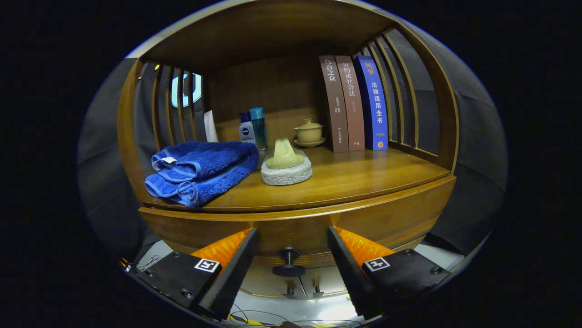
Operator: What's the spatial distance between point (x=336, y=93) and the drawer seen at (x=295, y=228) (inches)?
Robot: 11.6 inches
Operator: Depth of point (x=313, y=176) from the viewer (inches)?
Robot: 8.2 inches
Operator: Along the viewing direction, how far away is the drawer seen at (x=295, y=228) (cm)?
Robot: 13.2 centimeters
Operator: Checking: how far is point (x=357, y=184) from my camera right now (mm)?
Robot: 166 millimeters
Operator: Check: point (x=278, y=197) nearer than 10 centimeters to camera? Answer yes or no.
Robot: no
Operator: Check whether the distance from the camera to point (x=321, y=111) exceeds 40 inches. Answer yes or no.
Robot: no
